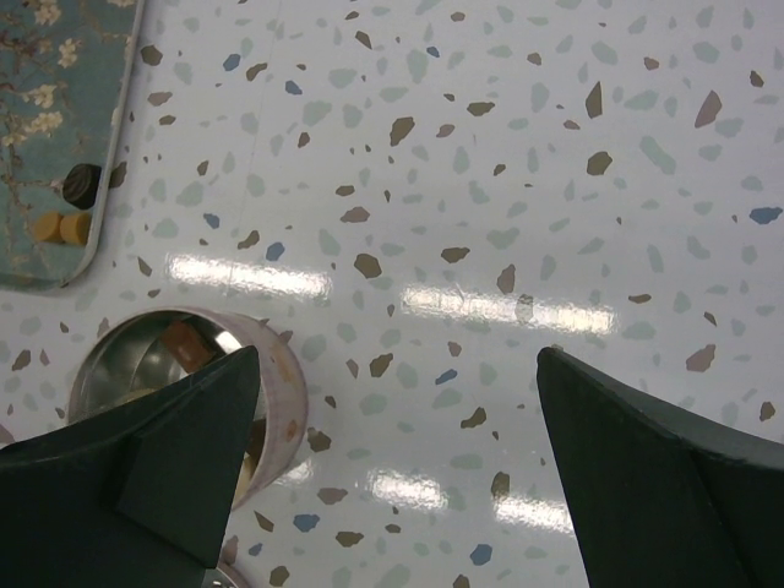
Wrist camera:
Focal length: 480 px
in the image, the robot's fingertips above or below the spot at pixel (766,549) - above
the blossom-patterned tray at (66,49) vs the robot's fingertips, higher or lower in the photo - higher
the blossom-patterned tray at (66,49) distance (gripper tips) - 42.6 centimeters
